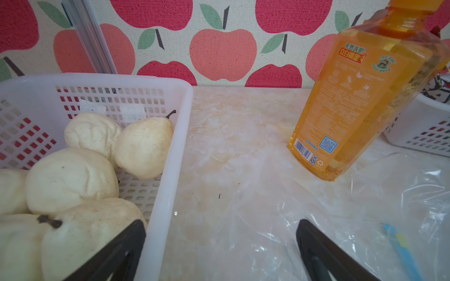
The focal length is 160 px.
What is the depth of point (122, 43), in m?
0.415
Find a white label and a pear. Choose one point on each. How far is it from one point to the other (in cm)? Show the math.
White label: at (133, 112), depth ≈ 26.0 cm
Pear: at (143, 144), depth ≈ 19.1 cm
Offset in the image plane ≈ 6.8 cm
Depth offset = 26.0 - 19.1 = 6.9 cm
Straight-line distance = √(offset in the image plane² + depth offset²) = √(6.8² + 6.9²) = 9.7 cm
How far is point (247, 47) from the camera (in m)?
0.433
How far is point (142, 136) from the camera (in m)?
0.194
